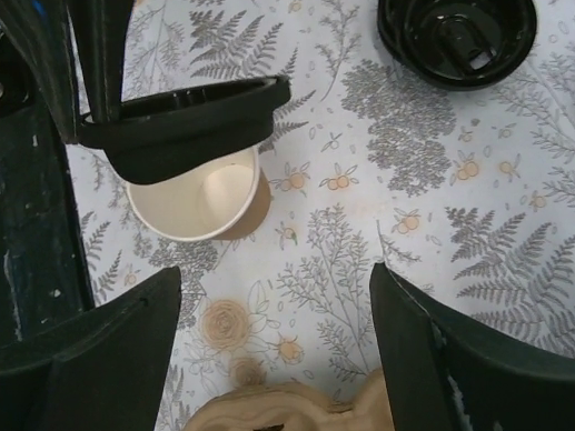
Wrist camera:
pixel column 364, row 143 observed depth (centimeters) = 34.8
pixel column 130, row 397 depth from viewpoint (centimeters) = 10.1
pixel column 192, row 131/pixel column 425, row 407 closer to camera = pixel column 425, row 407
